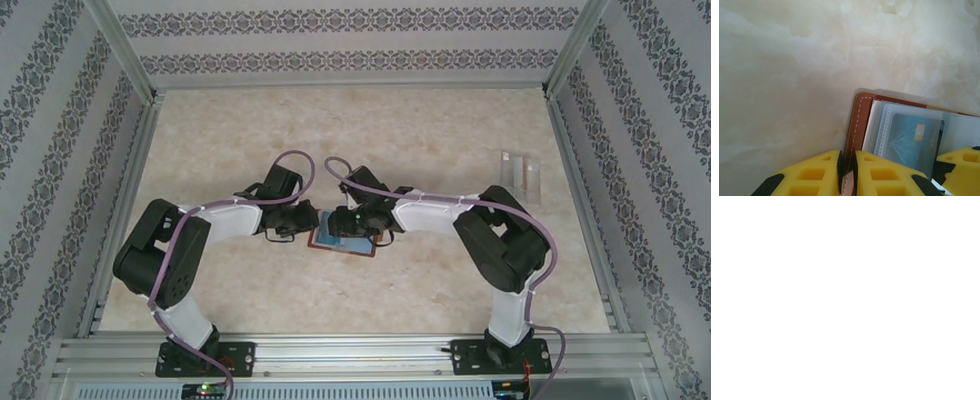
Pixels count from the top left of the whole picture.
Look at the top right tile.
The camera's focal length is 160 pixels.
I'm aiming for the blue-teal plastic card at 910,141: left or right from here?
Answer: right
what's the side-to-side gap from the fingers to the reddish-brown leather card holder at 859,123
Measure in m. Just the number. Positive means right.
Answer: 0.007
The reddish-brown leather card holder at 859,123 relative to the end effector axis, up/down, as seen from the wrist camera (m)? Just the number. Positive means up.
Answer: 0.019
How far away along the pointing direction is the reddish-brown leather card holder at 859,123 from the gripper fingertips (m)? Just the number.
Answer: 0.008
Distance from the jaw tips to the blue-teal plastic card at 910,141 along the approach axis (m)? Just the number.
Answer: 0.012
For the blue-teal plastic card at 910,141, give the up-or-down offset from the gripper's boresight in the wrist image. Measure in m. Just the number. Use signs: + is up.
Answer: 0.003
